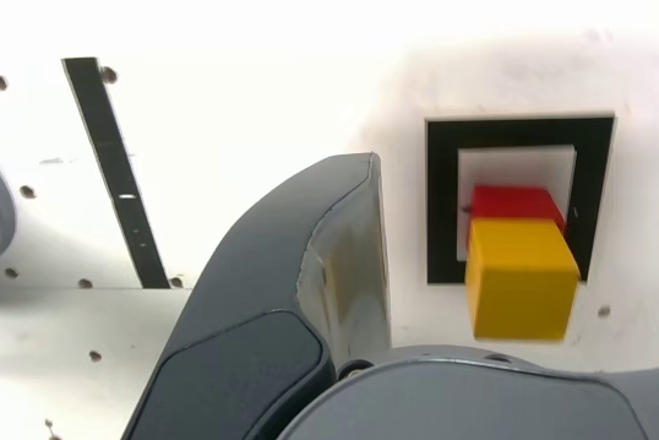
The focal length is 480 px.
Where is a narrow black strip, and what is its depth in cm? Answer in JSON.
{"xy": [81, 70], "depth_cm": 25.2}
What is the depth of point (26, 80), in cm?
25.7
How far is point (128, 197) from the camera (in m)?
0.29
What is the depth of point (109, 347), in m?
0.34
